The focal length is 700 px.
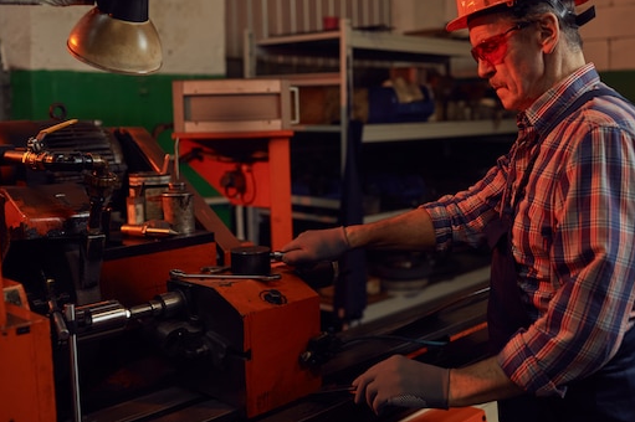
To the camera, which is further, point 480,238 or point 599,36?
point 599,36

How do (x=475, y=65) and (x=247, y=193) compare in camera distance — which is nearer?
(x=247, y=193)

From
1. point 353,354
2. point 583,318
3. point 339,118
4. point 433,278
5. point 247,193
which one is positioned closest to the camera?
point 583,318

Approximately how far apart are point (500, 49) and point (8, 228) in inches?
33.2

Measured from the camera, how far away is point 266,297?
1152mm

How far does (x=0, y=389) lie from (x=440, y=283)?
2.93 metres

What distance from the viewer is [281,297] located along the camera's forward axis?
116 centimetres

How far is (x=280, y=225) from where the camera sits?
249 cm

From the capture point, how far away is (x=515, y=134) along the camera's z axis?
13.5ft

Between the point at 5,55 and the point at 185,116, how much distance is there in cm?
97

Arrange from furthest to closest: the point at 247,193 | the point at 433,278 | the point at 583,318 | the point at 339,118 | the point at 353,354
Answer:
the point at 433,278
the point at 339,118
the point at 247,193
the point at 353,354
the point at 583,318

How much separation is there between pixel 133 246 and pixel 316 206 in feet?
6.67

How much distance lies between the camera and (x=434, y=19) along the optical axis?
14.3ft

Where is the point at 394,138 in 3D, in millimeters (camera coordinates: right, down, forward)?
(344, -325, 3112)

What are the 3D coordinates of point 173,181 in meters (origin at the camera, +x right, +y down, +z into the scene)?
(-0.29, -0.06, 1.40)

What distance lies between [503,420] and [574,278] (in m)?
0.47

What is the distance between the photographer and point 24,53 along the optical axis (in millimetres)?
2754

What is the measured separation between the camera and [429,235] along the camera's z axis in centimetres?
150

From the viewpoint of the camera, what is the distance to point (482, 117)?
368 centimetres

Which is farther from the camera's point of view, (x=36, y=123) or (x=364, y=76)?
(x=364, y=76)

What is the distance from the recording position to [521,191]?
1.18 meters

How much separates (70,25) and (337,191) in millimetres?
1326

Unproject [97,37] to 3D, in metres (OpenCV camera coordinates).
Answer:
(-0.35, -0.28, 1.13)
